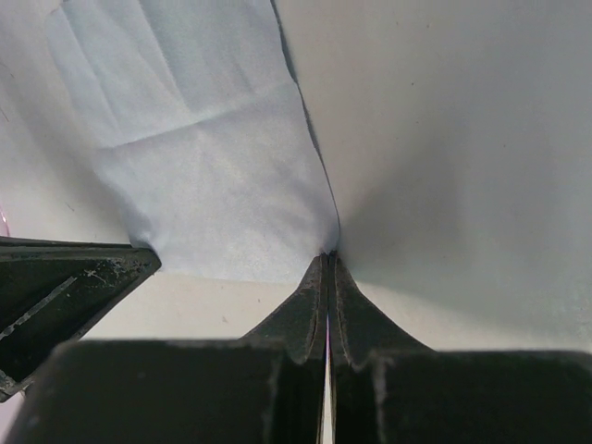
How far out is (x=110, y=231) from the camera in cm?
25.1

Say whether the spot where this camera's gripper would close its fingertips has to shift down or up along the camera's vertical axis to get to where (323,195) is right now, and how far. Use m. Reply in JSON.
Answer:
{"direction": "up", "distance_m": 0.026}

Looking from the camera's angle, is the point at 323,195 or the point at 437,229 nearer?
the point at 437,229

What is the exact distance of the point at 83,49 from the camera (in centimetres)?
18.7

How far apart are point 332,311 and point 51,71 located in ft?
0.663

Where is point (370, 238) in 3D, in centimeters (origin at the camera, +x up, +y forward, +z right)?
(-0.6, 13.5, 2.6)

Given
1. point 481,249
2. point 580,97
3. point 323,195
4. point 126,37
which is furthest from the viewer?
point 126,37

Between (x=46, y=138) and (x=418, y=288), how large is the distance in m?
0.231

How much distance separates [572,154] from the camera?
0.291ft

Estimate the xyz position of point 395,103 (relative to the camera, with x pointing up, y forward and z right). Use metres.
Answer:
(0.033, 0.110, 0.028)

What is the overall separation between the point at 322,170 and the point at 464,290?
61mm

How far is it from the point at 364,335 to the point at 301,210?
2.99 inches

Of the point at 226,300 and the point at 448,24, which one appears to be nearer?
the point at 448,24

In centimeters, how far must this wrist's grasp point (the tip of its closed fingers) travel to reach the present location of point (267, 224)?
3.1

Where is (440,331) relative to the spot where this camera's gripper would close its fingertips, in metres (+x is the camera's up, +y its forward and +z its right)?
(-0.021, -0.015, 0.038)

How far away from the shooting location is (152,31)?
0.156 metres

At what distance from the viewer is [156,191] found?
0.201 metres

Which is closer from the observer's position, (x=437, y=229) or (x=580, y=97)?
(x=580, y=97)

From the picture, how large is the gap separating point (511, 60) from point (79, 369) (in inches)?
3.95

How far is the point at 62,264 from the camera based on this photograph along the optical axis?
201 mm

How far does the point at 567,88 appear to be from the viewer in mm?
84

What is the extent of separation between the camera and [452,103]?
101 mm

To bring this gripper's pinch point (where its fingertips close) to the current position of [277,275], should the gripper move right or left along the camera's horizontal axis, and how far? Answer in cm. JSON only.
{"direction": "left", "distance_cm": 2.0}

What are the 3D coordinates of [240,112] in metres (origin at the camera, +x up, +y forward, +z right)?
(0.040, 0.146, -0.019)

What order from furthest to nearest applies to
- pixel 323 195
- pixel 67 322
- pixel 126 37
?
pixel 67 322 → pixel 126 37 → pixel 323 195

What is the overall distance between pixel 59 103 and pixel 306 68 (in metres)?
0.161

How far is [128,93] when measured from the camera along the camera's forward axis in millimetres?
182
